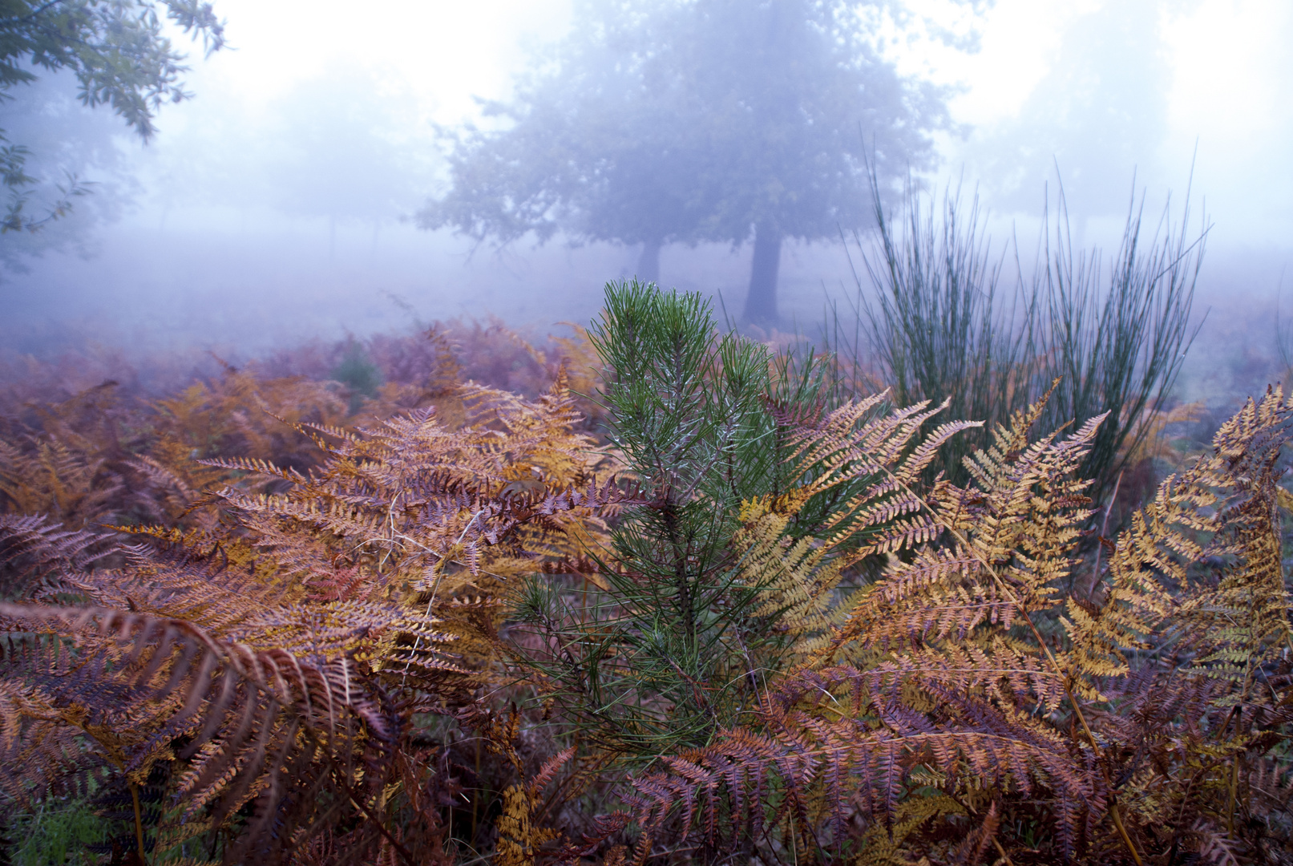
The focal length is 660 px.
Query: What's the camera depth reading for the clump of tall reed seen at (1023, 322)?
(A) 2.53m
(B) 5.42m
Result: A
Query: Estimate the distance between the camera and the point at (452, 535).
(A) 2.45m
(B) 3.91m
(C) 6.25m
(D) 1.53m
Result: D
Query: Camera-to-point at (1272, 620) range?
(A) 1.02m
(B) 1.48m
(C) 2.15m
Result: B
Query: Is the point at (1064, 447) more than 2m from where the picture was taken?
(A) Yes
(B) No
Result: B
Query: Measure the straight-line distance from the point at (1089, 621) to the clump of tall reed seen at (1023, 322).
(A) 0.19m
(B) 1.42m
(C) 0.37m
(D) 0.72m
Result: B
